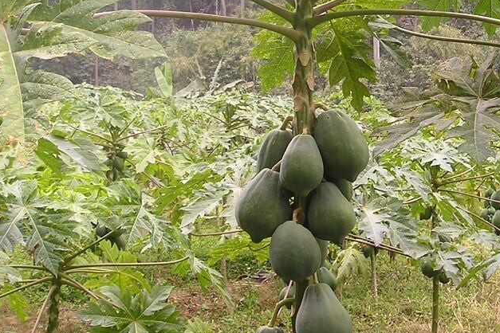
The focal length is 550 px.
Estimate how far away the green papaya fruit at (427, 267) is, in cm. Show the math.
Edges: (428, 259), (428, 278)
Real size ≈ 10.6 cm
Apparent size = 278 - 259 = 19 px
Distance = focal length × real size / apparent size = 550 × 10.6 / 19 = 306.8 cm
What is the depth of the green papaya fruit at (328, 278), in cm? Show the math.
Edges: (316, 272), (337, 283)
Real size ≈ 6.0 cm
Apparent size = √((337 - 316)² + (283 - 272)²) = 24 px
Distance = focal length × real size / apparent size = 550 × 6.0 / 24 = 137.5 cm
